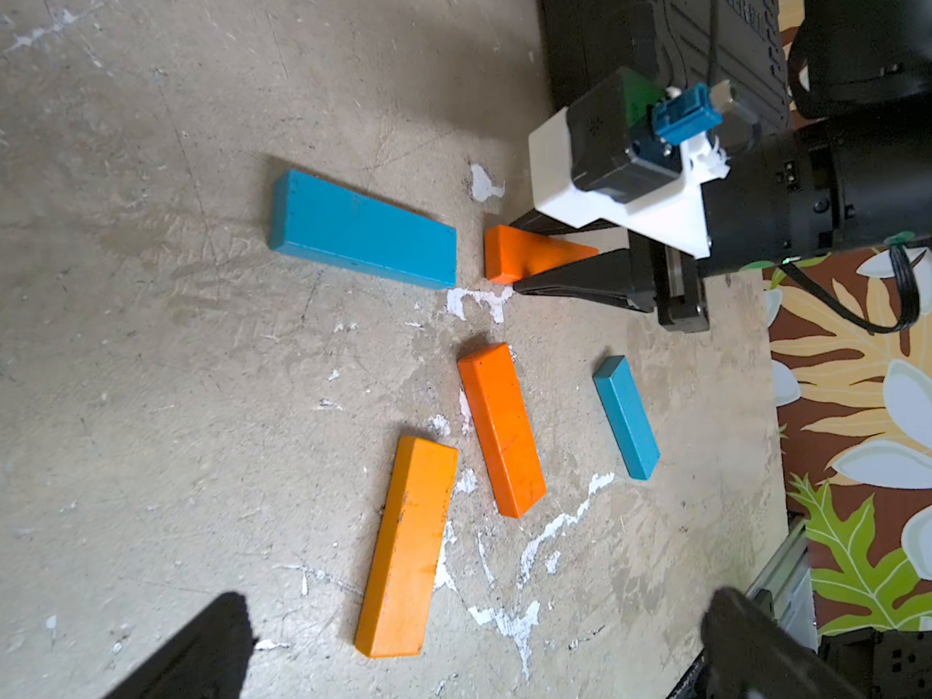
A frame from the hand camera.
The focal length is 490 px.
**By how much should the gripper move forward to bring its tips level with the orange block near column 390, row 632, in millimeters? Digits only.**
73

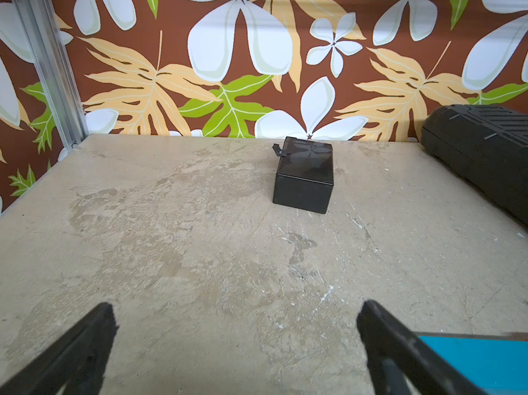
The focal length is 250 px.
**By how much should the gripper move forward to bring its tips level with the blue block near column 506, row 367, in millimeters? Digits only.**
39

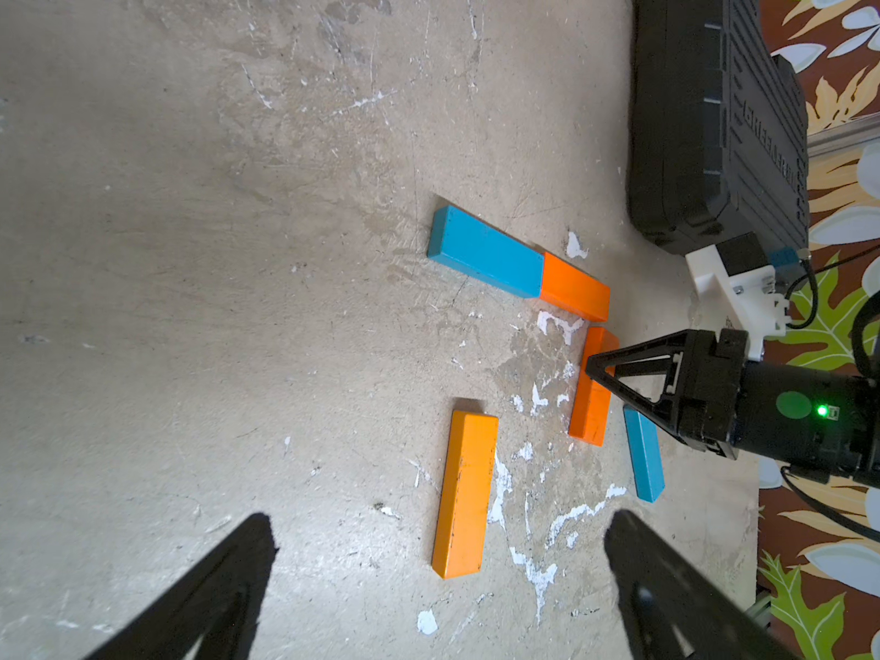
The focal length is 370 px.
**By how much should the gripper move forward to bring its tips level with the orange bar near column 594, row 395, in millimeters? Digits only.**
183

